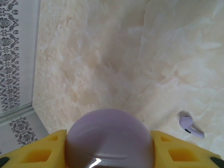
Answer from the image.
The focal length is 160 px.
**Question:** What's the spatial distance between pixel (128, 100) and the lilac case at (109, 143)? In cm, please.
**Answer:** 19.2

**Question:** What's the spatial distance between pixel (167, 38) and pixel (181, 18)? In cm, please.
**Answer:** 2.7

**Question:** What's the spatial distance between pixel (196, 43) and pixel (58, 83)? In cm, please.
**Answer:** 35.7

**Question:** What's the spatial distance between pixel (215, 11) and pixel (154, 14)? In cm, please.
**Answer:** 6.3

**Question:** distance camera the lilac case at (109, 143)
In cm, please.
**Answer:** 7.5

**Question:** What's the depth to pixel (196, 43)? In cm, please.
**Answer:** 16.6

